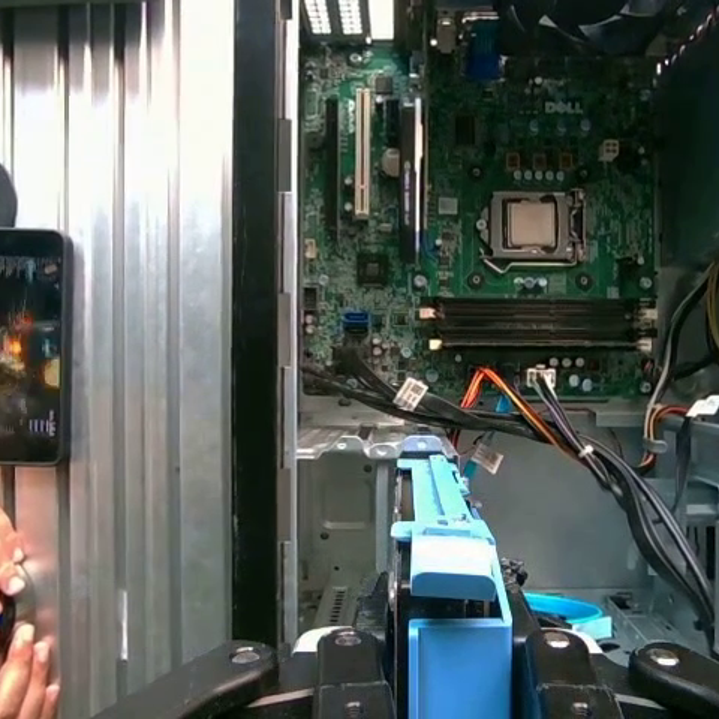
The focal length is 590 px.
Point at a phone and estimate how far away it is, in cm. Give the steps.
Pixel: (9, 273)
Opposite edges: (8, 463), (13, 229)
Size in pixels = √((13 − 8)² + (463 − 229)²) = 234 px
Actual size ≈ 16.3 cm
Distance = focal length × actual size ÷ size in pixels = 590 × 16.3 ÷ 234 = 41.1 cm
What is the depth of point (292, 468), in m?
0.260
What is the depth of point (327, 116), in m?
0.402
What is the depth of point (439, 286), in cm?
40.9
